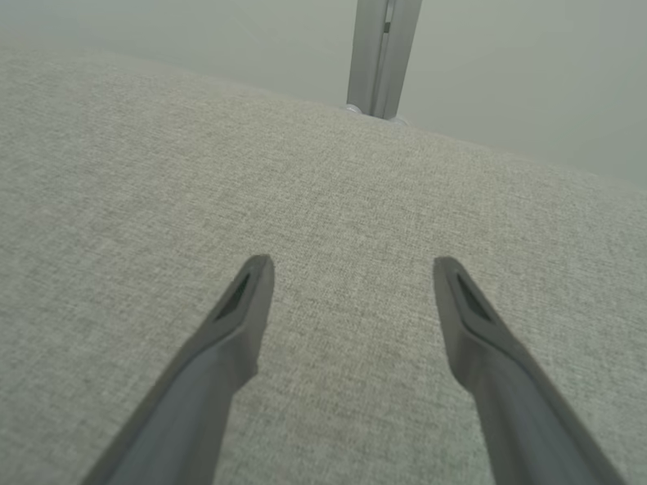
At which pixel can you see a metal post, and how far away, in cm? x=376, y=23, 50 cm
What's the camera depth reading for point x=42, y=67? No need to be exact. About 27 cm
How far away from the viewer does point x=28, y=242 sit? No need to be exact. About 15 cm
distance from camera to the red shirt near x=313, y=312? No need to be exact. Not found
